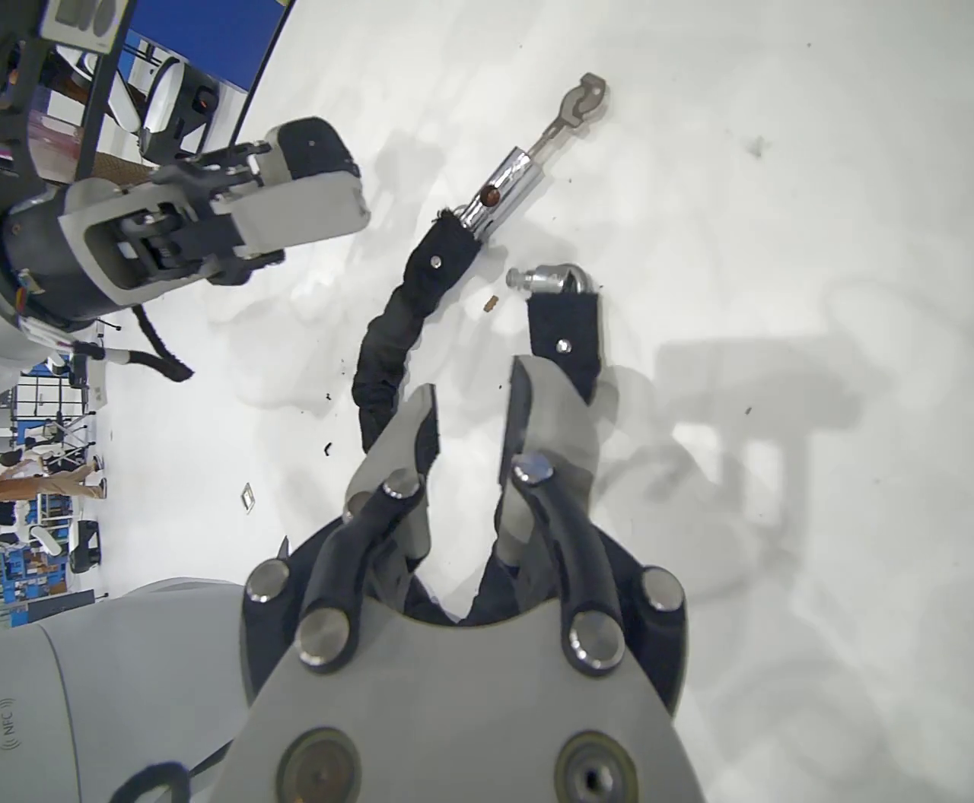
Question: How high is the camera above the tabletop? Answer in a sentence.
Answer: The camera is at 177 mm.

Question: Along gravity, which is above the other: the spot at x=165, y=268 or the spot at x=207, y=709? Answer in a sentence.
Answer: The spot at x=165, y=268 is higher.

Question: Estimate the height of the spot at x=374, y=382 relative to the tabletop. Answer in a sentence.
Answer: It's 17 mm up.

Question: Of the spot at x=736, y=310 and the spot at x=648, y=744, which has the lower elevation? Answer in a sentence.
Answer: It's the spot at x=736, y=310.

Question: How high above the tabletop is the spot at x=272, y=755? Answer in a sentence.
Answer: It's 155 mm up.

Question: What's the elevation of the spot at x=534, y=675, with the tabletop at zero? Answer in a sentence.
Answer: It's 126 mm up.

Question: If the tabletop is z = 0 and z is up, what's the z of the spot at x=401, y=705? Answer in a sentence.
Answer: Its height is 141 mm.

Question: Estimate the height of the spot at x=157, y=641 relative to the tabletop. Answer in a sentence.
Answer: It's 80 mm up.

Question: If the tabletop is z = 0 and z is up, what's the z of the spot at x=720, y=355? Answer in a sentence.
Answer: It's 0 mm up.

